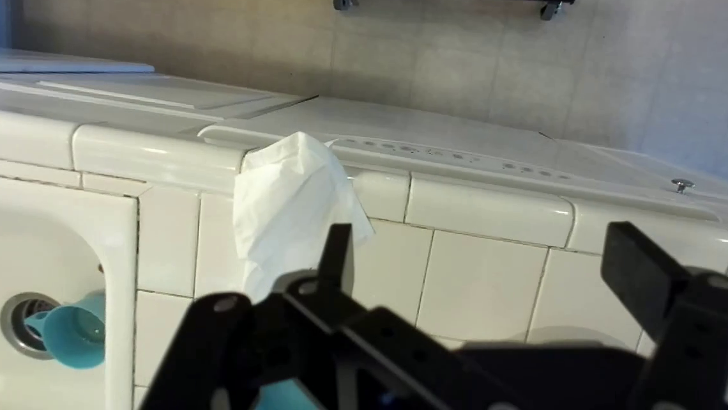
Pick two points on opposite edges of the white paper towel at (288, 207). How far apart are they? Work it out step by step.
Real span ≈ 10.9 cm
Edges: (234, 238), (347, 175)
Span in the image = √((347 − 234)² + (238 − 175)²) = 129 px
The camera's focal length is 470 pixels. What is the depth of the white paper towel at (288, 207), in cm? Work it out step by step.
Depth = focal length × real span / span in the image = 470 × 10.9 / 129 = 39.7 cm
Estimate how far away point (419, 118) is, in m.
1.07
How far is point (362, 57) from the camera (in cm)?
129.4
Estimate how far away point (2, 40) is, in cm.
130.6
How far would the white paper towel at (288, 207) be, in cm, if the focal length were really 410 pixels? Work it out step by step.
Depth = focal length × real span / span in the image = 410 × 10.9 / 129 = 34.6 cm
